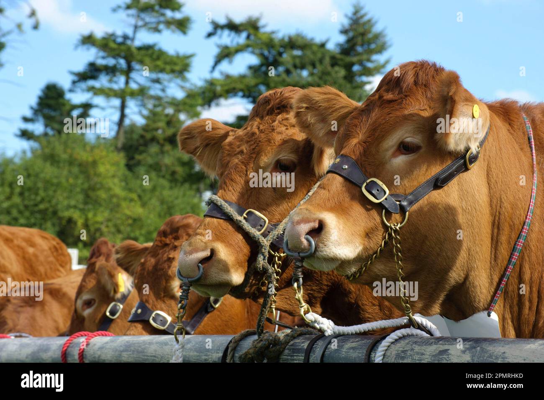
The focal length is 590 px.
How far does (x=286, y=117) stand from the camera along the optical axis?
3.83 metres

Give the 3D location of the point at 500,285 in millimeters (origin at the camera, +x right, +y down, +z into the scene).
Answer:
(1068, 401, 2762)

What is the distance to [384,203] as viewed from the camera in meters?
2.60

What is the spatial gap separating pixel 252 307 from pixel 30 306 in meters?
3.61

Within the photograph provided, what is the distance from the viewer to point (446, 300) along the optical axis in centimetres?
283

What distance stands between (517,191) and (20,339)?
315 centimetres

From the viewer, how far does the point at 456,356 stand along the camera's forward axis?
6.26ft

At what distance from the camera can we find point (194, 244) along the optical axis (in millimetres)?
3203

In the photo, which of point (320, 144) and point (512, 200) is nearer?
point (512, 200)

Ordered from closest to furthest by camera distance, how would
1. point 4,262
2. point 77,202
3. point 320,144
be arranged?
point 320,144 < point 4,262 < point 77,202

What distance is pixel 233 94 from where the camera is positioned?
86.4ft

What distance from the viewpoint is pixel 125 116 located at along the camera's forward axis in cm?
3144

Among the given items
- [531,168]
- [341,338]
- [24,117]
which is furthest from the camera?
[24,117]

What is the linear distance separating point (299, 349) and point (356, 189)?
0.75 m

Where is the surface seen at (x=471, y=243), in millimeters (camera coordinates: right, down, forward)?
(913, 199, 2699)

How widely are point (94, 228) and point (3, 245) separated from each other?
1654 centimetres

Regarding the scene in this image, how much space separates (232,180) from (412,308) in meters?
1.36

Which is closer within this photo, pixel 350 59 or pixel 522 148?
pixel 522 148

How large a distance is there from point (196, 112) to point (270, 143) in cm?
2824

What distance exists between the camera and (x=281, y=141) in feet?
12.2

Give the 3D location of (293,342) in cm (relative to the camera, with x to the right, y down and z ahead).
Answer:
(9, 63, 262)

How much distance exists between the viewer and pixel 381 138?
2719 mm
